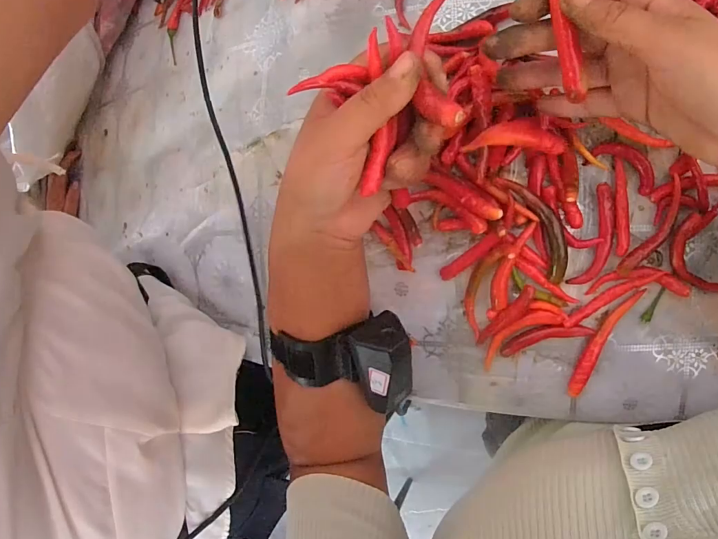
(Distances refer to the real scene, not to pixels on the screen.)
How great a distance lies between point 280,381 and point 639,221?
0.270 m

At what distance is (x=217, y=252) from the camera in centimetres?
37.3

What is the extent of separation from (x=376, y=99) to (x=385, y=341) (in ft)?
0.431

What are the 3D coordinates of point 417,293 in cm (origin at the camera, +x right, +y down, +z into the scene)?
(4.2, 1.7, 30.3)

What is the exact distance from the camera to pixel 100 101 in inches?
18.34

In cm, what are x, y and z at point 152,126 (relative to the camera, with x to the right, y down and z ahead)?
(-23.9, -14.9, 41.4)

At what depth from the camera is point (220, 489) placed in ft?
1.022

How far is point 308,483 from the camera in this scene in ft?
0.922

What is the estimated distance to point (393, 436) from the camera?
1155mm

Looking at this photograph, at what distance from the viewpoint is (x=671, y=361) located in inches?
9.08

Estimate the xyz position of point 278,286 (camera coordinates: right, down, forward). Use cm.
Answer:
(-4.9, 1.1, 25.5)

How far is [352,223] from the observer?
243 mm

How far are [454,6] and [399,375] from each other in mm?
260

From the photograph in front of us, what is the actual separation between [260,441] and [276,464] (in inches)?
1.30

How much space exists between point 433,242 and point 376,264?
0.151 ft

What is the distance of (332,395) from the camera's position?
28.3cm

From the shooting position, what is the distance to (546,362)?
27.2 cm
